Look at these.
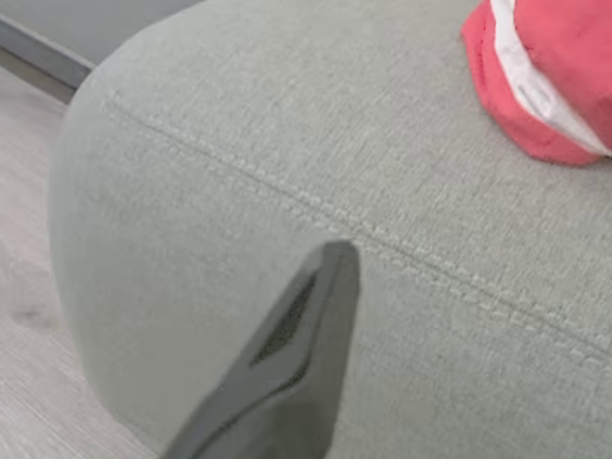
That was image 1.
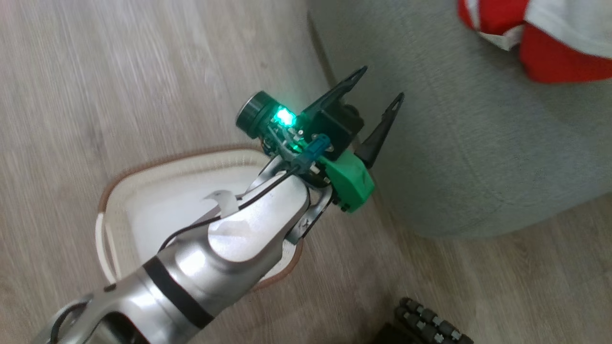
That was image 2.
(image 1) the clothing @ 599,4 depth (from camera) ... 277 millimeters.
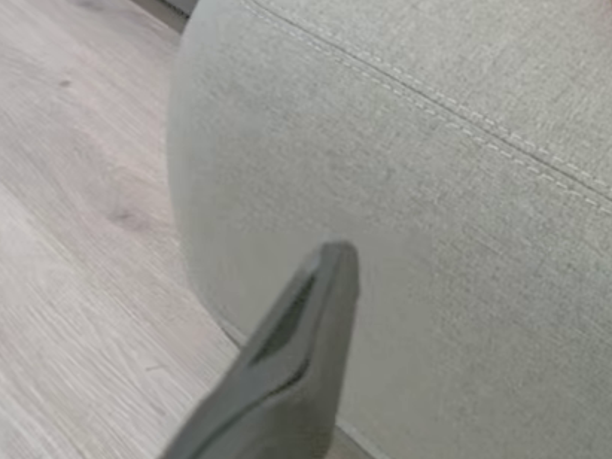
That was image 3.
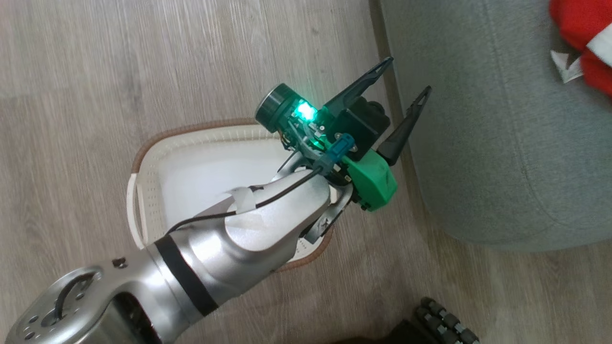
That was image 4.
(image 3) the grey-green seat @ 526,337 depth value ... 295 millimeters.
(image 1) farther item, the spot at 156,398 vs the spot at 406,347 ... The spot at 156,398.
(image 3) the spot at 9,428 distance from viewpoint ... 596 millimeters.
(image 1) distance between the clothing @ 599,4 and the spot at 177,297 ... 244 millimeters.
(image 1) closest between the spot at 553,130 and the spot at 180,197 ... The spot at 553,130.
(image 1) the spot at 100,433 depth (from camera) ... 651 millimeters.
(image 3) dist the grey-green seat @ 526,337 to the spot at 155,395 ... 378 millimeters.
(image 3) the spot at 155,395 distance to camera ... 608 millimeters.
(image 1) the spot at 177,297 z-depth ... 390 millimeters.
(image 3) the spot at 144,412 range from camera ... 600 millimeters.
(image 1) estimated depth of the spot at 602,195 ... 295 millimeters.
